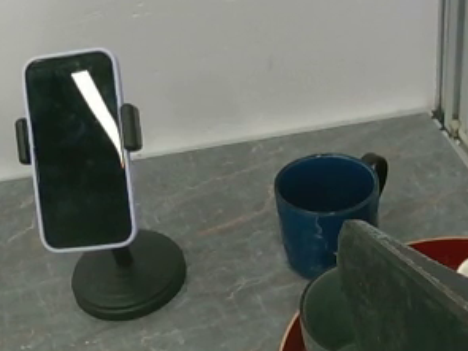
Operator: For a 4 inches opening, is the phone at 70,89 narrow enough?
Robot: Yes
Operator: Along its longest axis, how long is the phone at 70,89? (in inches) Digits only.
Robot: 5.9
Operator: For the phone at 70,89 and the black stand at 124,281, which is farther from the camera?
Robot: black stand
